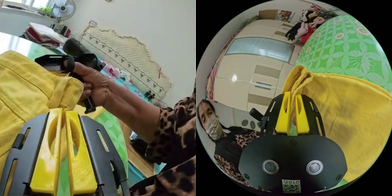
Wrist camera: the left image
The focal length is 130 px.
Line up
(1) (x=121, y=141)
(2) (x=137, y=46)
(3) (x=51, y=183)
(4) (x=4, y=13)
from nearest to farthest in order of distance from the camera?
(3) (x=51, y=183) → (1) (x=121, y=141) → (4) (x=4, y=13) → (2) (x=137, y=46)

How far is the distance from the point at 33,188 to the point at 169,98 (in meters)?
3.205

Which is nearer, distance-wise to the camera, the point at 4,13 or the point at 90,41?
the point at 4,13

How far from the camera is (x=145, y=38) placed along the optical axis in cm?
261.5

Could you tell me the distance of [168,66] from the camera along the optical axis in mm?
2635

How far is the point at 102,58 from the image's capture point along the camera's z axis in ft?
9.220

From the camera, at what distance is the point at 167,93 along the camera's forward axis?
2786 millimetres

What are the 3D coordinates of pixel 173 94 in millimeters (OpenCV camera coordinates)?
(1708, -115, 2762)

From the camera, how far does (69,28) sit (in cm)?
296.8

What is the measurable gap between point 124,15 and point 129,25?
0.833 ft

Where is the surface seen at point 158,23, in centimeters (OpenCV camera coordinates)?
(137.4, -154.9, 245.3)

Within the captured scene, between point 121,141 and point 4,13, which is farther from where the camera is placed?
point 4,13

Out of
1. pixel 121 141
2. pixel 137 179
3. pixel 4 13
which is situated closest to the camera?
pixel 121 141

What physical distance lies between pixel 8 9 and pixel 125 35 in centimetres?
232.3

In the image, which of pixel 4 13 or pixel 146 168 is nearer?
pixel 146 168

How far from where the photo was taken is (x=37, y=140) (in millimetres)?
76

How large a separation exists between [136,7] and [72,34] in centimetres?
160.9

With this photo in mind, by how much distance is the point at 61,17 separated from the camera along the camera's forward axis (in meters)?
2.287

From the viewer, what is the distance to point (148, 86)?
2778mm

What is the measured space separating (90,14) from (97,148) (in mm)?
3347

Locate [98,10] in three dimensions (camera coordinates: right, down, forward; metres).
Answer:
(0.149, -2.009, 2.705)

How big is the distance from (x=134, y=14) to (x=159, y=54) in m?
0.993

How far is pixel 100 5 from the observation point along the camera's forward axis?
2654 mm
